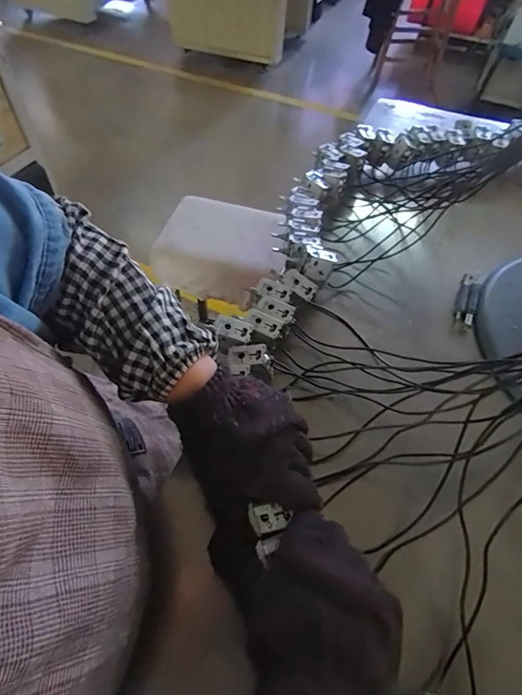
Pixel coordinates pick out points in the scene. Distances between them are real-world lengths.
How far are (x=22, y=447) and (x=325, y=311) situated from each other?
376 millimetres

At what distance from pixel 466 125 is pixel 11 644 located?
2.661 feet

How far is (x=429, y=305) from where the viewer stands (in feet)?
1.70

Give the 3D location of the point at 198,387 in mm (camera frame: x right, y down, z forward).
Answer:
(-49, 29, 307)

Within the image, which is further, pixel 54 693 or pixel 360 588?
pixel 360 588

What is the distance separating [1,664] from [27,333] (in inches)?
6.62

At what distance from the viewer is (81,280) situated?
303mm

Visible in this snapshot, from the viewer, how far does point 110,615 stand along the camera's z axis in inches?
8.95

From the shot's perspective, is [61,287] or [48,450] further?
[61,287]

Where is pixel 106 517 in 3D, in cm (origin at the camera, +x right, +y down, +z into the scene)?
(-9.2, 10.1, 24.1)

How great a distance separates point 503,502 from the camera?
1.302 feet

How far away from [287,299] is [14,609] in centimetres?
34.8

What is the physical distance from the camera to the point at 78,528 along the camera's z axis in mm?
224

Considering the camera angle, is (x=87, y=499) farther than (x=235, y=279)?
No

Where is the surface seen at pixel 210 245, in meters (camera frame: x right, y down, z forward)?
(-0.125, -0.251, 0.970)

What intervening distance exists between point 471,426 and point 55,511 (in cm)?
33.3

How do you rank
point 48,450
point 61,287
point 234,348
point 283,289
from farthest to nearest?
1. point 283,289
2. point 234,348
3. point 61,287
4. point 48,450

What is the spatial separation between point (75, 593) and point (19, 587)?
0.03 m

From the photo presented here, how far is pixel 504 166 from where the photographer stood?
47.6 cm

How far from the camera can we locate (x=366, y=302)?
0.52m

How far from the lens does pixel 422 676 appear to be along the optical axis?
326 millimetres

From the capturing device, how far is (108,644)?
22.5 centimetres

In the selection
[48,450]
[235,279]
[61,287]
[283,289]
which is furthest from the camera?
[235,279]
